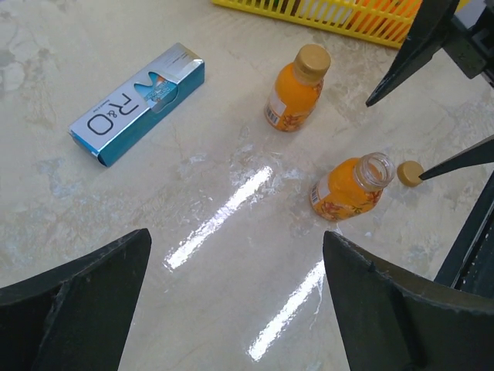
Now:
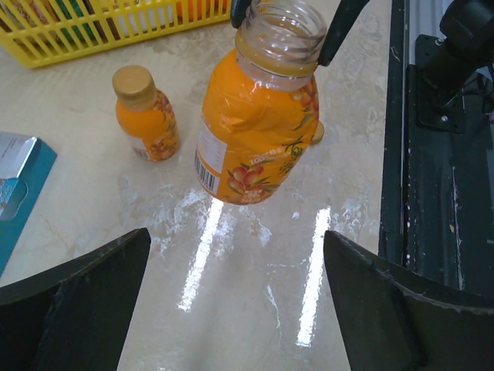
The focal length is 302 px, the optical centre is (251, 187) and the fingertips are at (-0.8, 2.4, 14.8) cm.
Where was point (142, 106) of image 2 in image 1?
[306, 81]
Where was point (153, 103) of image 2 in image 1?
[316, 84]
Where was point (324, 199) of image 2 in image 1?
[397, 235]
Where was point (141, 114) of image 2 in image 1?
[300, 87]
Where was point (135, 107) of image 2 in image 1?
[301, 78]
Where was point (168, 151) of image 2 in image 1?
[293, 127]
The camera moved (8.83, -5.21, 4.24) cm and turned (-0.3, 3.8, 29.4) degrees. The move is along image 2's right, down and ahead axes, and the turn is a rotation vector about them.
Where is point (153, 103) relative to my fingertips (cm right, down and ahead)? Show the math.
Match in image 1: (316, 84)
Lens distortion: small
Without the rotation = (316, 84) rotated by (0.3, -3.8, -29.4) degrees = (237, 69)
Disparity in x = 237 − 153 = 84 px
Pixels from centre = 237 − 251 = -14 px
Depth = (focal length × move right − pixels from centre × move ahead) / disparity = (302 × 8.83 − (-14) × 4.24) / 84 = (2666.66 − (-59.36)) / 84 = 2726.02 / 84 = 32.5 cm
Right of the camera ≈ -10.6 cm
Down from the camera ≈ -9.2 cm
From the fingertips = (right, down, depth) − fingertips = (-10.6, -9.2, 32.5) − (-0.8, 2.4, 14.8) = (-9.8, -11.6, 17.7) cm
Between the fingers? no
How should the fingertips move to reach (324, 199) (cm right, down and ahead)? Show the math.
Match in image 1: (397, 235)
Lens distortion: small
Without the rotation = (397, 235) rotated by (0.3, -3.8, -29.4) degrees = (378, 161)
Disparity in x = 378 − 324 = 54 px
Pixels from centre = 378 − 251 = 127 px
Depth = (focal length × move right − pixels from centre × move ahead) / disparity = (302 × 8.83 − 127 × 4.24) / 54 = (2666.66 − 538.48) / 54 = 2128.18 / 54 = 39.4 cm
Right of the camera = (x − centre x) × depth / focal length = (324 − 251) × 39.4 / 302 = 9.5 cm
Down from the camera = (y − centre y) × depth / focal length = (199 − 187) × 39.4 / 302 = 1.6 cm
From the fingertips = (right, down, depth) − fingertips = (9.5, 1.6, 39.4) − (-0.8, 2.4, 14.8) = (10.3, -0.8, 24.6) cm
Between the fingers? no
